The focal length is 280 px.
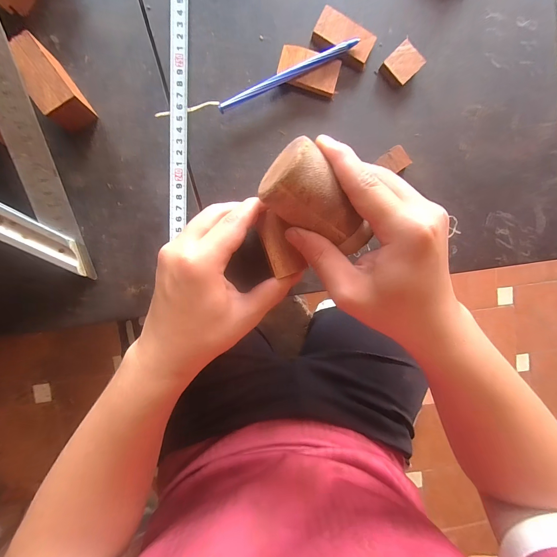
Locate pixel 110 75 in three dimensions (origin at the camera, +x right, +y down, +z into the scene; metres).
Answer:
(-0.147, -0.178, 0.248)

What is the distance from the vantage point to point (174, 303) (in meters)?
0.19

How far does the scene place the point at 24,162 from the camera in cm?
21.9

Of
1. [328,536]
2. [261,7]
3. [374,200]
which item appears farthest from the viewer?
[261,7]

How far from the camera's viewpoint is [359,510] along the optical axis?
0.26 meters

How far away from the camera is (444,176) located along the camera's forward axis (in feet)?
0.93

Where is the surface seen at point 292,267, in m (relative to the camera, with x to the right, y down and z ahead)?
(0.011, -0.009, 0.223)

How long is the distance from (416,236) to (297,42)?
22.8 cm

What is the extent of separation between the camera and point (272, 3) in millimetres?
256

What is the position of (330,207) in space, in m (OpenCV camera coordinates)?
(0.033, -0.045, 0.178)

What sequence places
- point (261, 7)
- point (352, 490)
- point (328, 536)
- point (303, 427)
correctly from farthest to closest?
point (303, 427) → point (352, 490) → point (261, 7) → point (328, 536)

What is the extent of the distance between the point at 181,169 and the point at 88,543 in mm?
321

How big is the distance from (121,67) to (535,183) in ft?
1.36

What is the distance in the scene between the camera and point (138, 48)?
0.25m

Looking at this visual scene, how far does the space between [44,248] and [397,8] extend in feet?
1.26

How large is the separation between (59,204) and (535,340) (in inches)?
68.15

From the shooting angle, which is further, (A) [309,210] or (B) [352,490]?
(B) [352,490]

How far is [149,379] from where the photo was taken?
196 millimetres

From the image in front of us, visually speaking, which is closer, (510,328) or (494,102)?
(494,102)

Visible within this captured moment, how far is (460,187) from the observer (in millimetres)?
286

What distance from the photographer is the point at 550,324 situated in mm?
1265

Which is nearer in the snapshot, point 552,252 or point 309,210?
point 309,210

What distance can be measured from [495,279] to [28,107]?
59.96 inches
